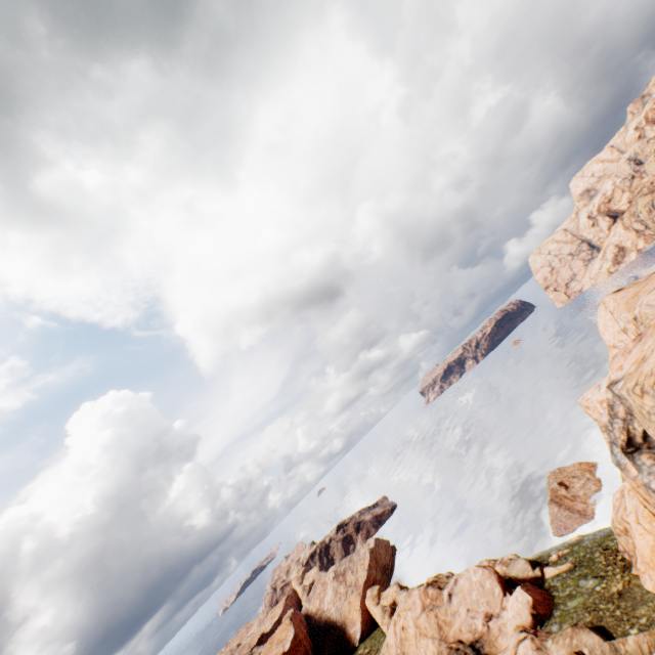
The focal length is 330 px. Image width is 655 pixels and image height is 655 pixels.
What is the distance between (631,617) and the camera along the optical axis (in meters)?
26.3

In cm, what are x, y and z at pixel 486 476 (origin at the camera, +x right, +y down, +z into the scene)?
(3809, 3564, 7838)

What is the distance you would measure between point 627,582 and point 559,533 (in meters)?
18.2

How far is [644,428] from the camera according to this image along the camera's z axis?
17516 millimetres

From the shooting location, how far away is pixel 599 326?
154ft

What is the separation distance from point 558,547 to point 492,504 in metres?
23.0

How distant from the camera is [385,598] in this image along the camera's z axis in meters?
61.9

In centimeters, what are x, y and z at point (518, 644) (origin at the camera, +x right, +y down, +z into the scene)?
(1757, 2915, 3014)

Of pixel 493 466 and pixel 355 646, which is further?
pixel 493 466

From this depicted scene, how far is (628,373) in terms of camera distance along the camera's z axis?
1756cm

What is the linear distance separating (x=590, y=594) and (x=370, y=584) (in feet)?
162

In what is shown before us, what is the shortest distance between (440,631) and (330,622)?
1789 inches

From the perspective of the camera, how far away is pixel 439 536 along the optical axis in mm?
72875

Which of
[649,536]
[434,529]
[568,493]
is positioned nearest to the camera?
[649,536]

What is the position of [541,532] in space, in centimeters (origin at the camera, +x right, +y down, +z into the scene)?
(3247, 3107, 4959)

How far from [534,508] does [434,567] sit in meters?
23.8

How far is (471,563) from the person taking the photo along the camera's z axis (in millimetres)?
56906

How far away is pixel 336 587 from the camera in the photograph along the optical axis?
3071 inches

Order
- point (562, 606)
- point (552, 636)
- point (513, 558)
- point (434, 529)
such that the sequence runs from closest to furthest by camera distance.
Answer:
point (552, 636) → point (562, 606) → point (513, 558) → point (434, 529)

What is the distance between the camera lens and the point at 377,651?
5325cm

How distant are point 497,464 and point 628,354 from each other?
71.9 meters

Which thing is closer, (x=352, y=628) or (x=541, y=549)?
(x=541, y=549)

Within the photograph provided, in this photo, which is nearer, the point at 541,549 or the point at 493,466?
the point at 541,549
